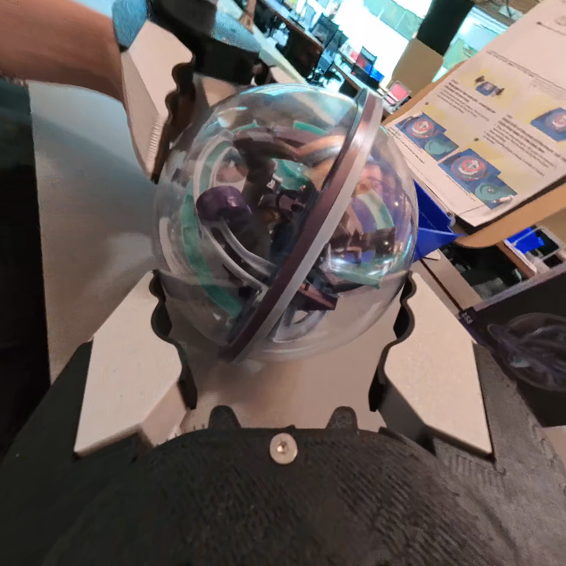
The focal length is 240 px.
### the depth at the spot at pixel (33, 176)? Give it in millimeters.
251

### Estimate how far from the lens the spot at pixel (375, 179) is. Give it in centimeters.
9.8

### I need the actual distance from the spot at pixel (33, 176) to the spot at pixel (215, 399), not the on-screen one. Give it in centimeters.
30.4

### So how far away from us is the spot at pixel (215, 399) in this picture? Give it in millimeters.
163

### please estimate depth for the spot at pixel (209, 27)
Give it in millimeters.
149

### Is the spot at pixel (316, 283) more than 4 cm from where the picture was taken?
yes

